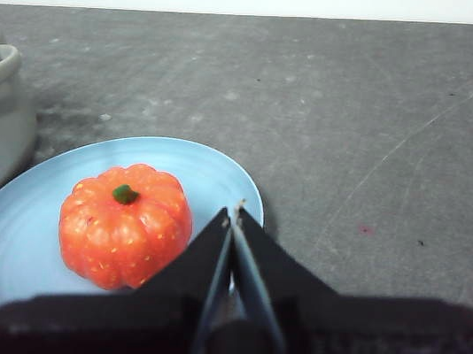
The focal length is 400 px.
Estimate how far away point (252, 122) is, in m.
0.42
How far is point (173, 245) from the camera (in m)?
0.23
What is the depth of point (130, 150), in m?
0.35
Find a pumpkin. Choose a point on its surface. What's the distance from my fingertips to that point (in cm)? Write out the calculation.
Where the fingertips would meet: pixel (232, 217), depth ~ 13.4 cm
Pumpkin: pixel (124, 224), depth ~ 22.4 cm
Forward = object depth - fingertip depth = 22.4 - 13.4 = 9.0 cm
Right of the fingertips ~ -6.1 cm
Down from the fingertips ~ 2.1 cm
Straight-line distance = sqrt(forward**2 + right**2 + down**2) = sqrt(9.0**2 + (-6.1)**2 + 2.1**2) = 11.1 cm
